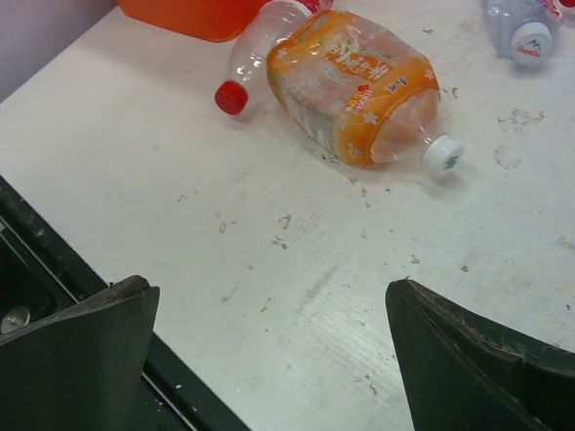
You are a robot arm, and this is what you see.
camera range to the red cap at column 230, row 95: 42.3 cm
the red cap at column 230, row 95 - width: 3.2 cm
the red cap at column 230, row 95 / the orange label at column 368, row 72 distance: 14.2 cm
